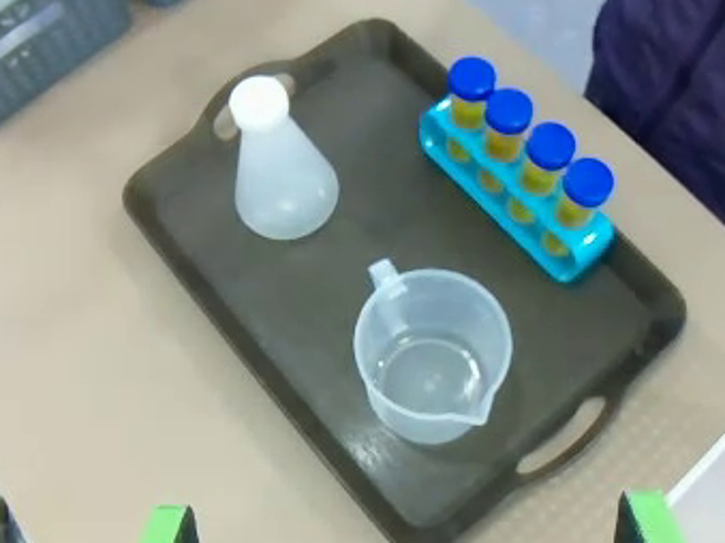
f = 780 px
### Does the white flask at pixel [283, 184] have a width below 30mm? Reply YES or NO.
NO

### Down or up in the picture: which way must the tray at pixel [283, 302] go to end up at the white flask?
up

